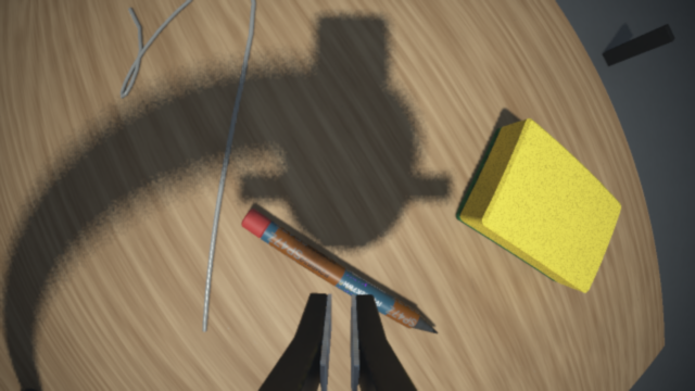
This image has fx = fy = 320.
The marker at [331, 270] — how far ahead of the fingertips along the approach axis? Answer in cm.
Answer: 5.4
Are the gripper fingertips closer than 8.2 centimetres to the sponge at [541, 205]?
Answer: No
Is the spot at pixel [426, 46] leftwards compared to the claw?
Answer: No
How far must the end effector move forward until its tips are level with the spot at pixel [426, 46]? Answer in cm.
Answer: 9.5
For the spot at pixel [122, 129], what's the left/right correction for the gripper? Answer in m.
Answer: left 0.148
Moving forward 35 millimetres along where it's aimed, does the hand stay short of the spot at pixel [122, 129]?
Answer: Yes
